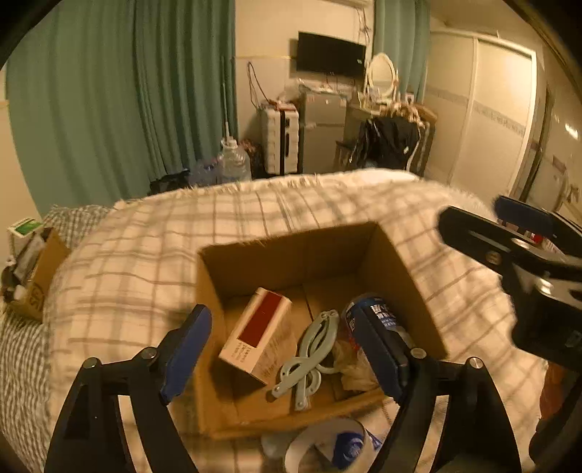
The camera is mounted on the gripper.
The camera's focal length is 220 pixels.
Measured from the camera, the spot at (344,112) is 170.5 centimetres away.
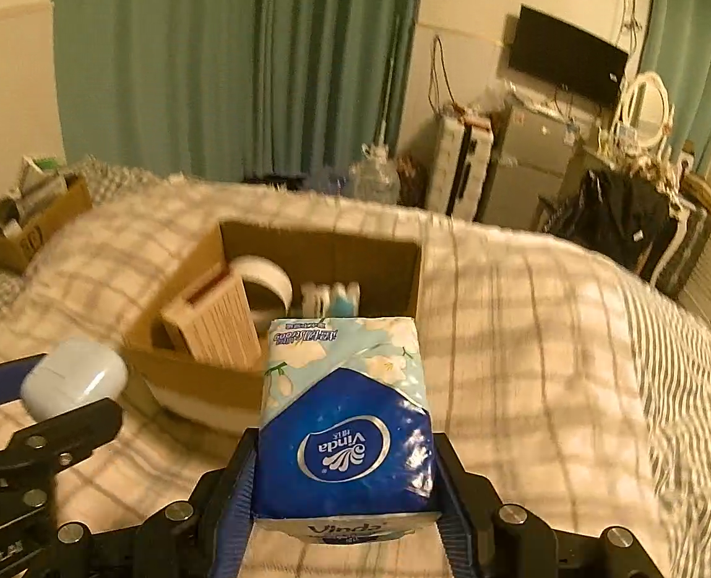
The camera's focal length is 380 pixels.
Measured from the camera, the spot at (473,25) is 177.6 centimetres away.
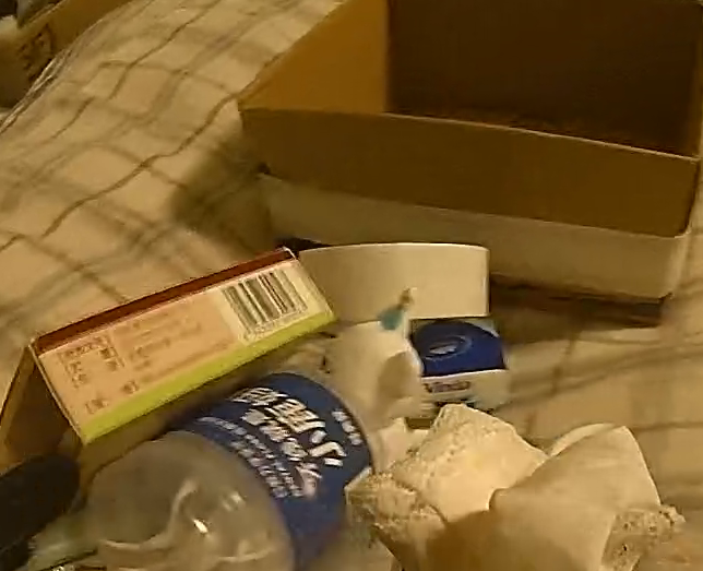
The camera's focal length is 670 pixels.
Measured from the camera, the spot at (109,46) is 51.0 centimetres away.
